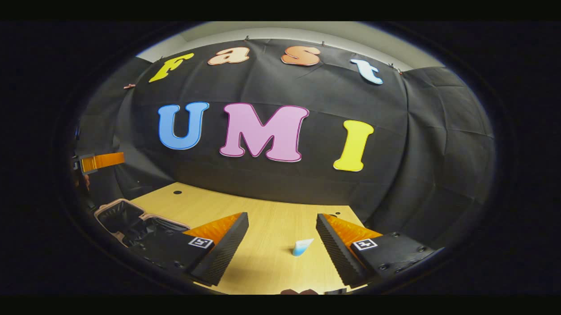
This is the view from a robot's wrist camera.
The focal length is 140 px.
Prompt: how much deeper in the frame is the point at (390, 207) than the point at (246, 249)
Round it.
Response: 22 centimeters.

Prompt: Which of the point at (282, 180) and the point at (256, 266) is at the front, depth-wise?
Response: The point at (256, 266).

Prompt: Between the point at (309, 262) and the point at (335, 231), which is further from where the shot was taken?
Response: The point at (309, 262).

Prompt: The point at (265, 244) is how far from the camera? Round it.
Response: 38 centimeters.

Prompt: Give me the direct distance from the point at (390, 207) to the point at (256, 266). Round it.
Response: 82 centimeters.

